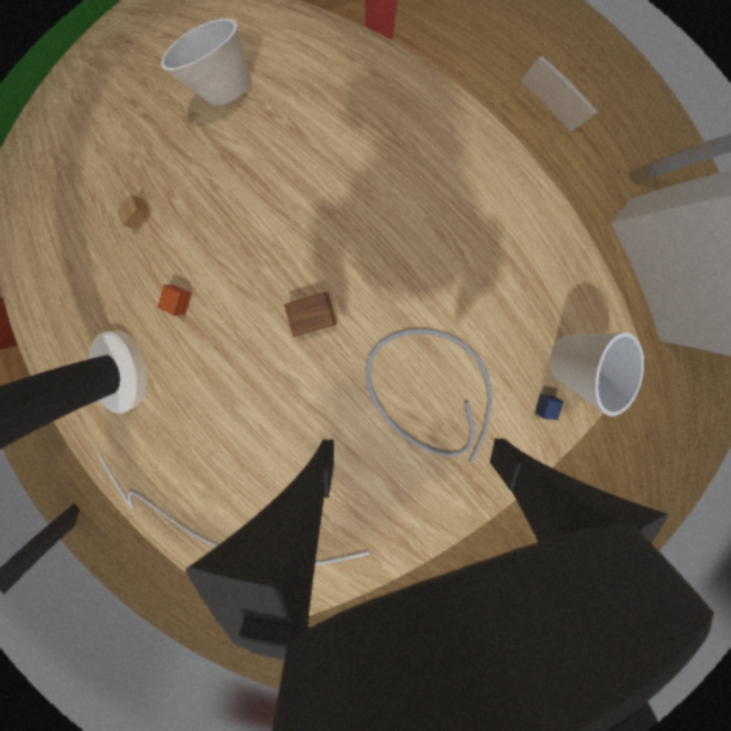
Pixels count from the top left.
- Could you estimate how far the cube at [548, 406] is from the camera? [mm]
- The camera is 230 millimeters from the cube at [548, 406].
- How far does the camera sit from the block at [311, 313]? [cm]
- That's 21.1 centimeters.
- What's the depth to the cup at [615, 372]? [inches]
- 7.7 inches.
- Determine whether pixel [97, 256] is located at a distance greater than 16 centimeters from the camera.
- yes
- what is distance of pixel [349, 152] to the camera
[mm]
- 204 millimeters from the camera.
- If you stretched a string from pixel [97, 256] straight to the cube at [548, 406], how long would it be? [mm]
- Around 514 millimeters.
